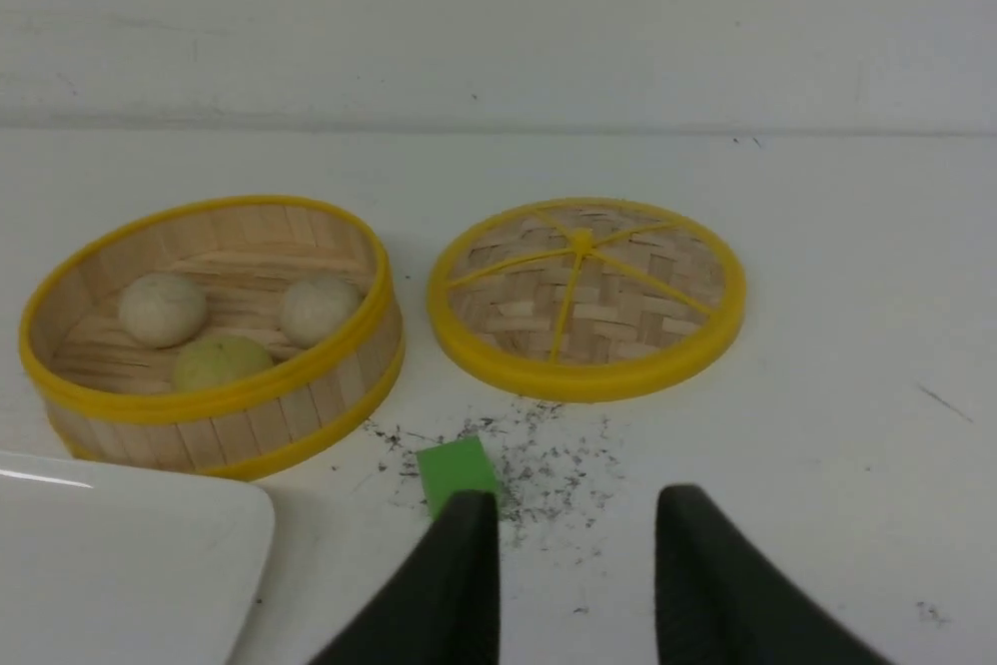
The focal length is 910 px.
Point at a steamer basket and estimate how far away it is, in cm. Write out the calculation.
Pixel: (586, 290)
Edges: (428, 299), (744, 299)
Span in pixels = 744 − 428 = 316 px
Real span ≈ 21.1 cm
Depth = focal length × real span / span in pixels = 910 × 21.1 / 316 = 60.8 cm
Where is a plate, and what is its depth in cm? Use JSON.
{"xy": [61, 561], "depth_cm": 47.6}
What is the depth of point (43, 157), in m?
0.89
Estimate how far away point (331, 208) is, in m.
0.64
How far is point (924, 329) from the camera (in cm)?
58.6
